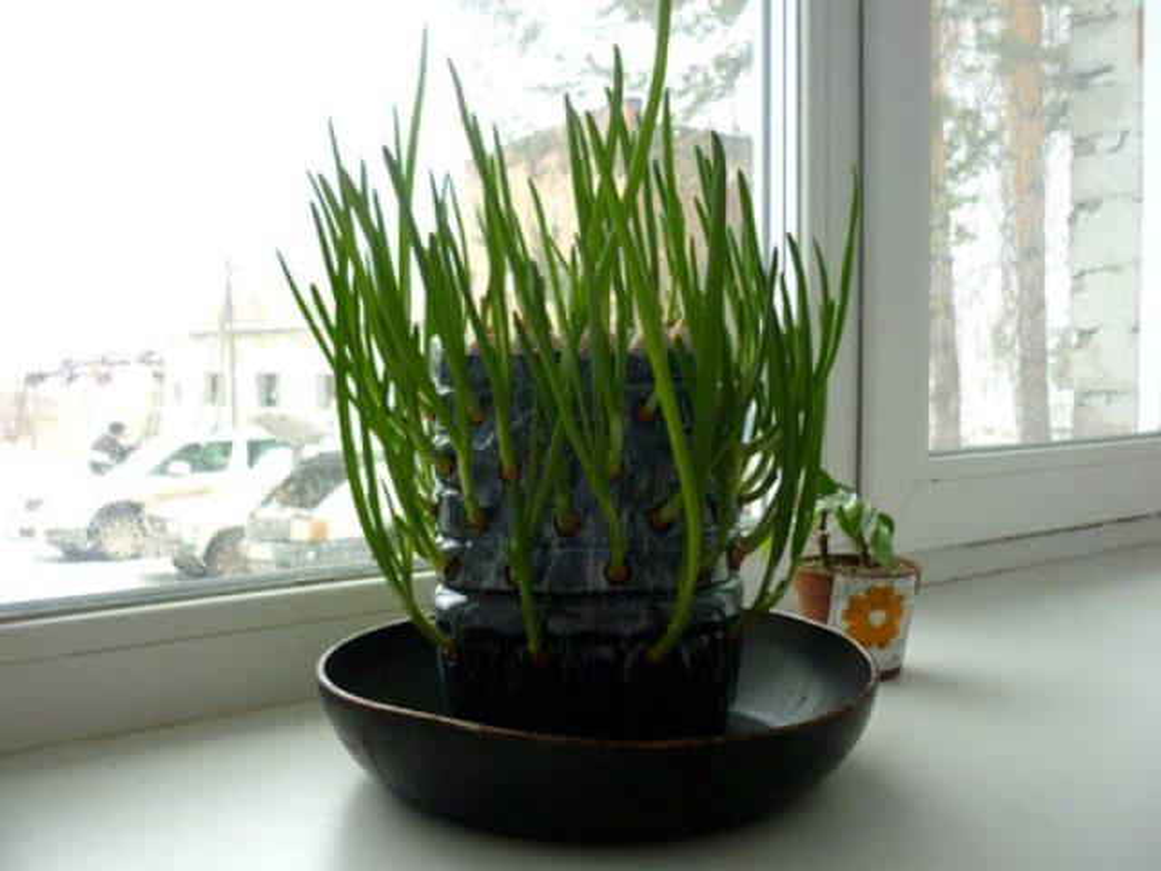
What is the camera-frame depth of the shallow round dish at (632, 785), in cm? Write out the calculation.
Opposite edges: (320, 698), (878, 687)
Real span parallel to the image plane ≈ 20.8 cm
Span in pixels = √((878 − 320)² + (698 − 687)²) = 558 px
Focal length ≈ 1130 px
Depth = focal length × real span ÷ span in pixels = 1130 × 20.8 ÷ 558 = 42.1 cm
